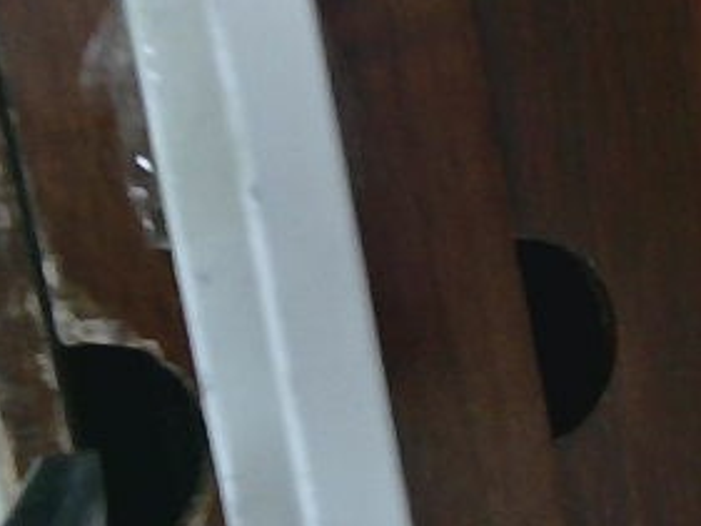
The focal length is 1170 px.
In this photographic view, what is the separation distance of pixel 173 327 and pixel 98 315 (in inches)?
0.48

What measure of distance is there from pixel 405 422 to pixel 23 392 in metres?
0.07

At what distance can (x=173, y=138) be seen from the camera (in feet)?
0.59

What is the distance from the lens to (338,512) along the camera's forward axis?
0.17 metres

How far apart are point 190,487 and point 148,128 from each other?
61mm

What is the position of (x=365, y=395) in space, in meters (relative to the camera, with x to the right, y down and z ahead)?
(0.002, 0.018, 0.165)

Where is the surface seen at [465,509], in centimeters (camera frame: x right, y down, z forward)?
(2.0, 4.4, 21.1)

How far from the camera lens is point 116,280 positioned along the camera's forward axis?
7.53 inches

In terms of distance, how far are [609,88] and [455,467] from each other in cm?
7.4

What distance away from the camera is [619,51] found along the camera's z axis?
212mm

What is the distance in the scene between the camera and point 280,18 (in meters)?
0.15

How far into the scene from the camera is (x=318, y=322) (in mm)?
161

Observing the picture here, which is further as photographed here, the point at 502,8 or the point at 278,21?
the point at 502,8

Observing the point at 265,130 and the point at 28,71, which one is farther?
the point at 28,71

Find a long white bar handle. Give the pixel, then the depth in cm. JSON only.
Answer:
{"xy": [275, 320], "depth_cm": 16.0}

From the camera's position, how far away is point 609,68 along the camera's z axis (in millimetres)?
212

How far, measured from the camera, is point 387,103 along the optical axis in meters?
0.20

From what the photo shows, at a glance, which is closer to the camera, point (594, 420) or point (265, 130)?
point (265, 130)
